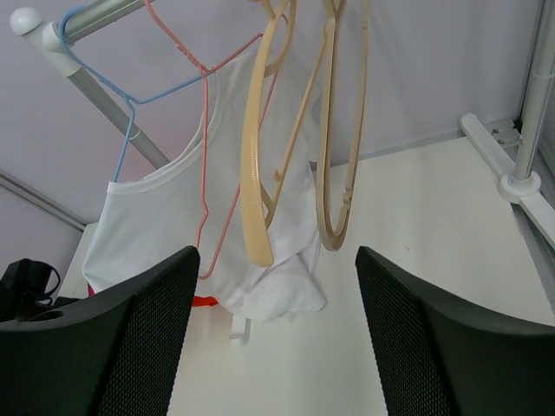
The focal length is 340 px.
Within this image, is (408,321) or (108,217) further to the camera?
(108,217)

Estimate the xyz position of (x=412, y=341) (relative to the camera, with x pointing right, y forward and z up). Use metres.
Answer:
(0.034, 0.089, -0.034)

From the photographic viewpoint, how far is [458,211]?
0.604 metres

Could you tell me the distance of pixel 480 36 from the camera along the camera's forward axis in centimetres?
54.8

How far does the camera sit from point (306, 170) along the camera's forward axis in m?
0.632

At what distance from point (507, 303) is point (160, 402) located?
1.799 ft

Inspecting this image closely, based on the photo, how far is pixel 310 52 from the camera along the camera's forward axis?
57.9 cm

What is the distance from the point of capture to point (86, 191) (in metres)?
0.916

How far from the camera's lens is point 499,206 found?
1.897 feet

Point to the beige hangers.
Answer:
[256, 173]

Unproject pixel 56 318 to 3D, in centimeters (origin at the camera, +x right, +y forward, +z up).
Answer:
(-4.8, 7.1, -2.3)

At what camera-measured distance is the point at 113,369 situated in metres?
0.075

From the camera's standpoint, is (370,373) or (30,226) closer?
(370,373)

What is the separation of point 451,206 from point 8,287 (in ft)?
2.641

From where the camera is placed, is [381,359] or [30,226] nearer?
[381,359]

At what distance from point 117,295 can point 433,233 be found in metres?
0.600

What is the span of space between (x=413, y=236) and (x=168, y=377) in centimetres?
57.4

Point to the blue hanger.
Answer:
[127, 139]

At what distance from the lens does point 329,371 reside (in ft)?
1.794
